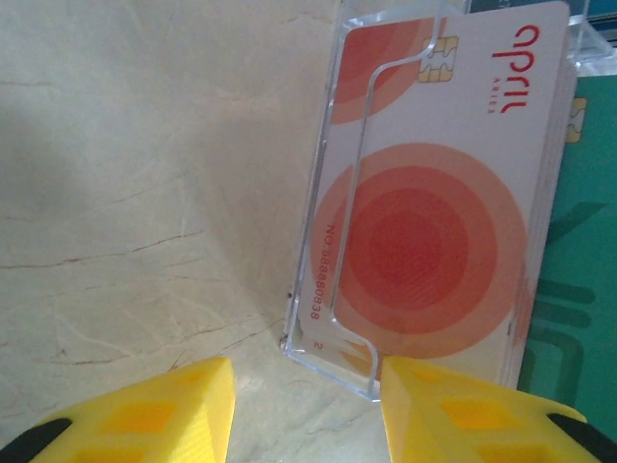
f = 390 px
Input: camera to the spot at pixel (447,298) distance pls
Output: about 9.1 cm
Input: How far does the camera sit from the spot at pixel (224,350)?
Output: about 10.4 cm
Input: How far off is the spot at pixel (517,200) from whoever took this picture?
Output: about 8.5 cm
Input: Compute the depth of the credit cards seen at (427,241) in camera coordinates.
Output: about 9.4 cm
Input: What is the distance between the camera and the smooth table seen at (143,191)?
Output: about 8.5 cm
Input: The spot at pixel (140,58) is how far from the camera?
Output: about 8.1 cm
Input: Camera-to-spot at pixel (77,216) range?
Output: about 7.8 cm
